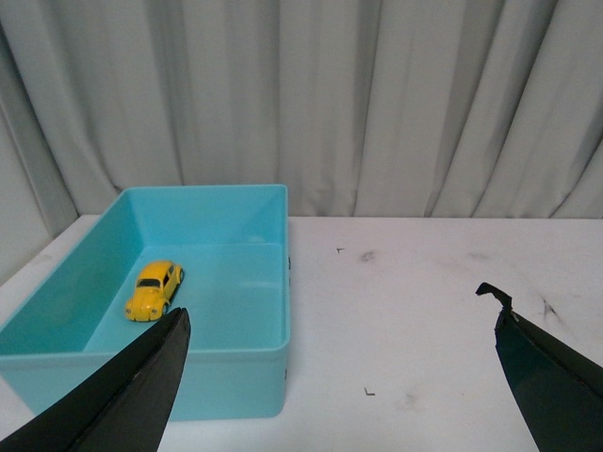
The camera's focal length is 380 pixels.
Width-wise, the yellow beetle toy comes in at 4.6 cm.
The yellow beetle toy is at a depth of 44.8 cm.
The longest visible dimension of the yellow beetle toy is 8.4 cm.
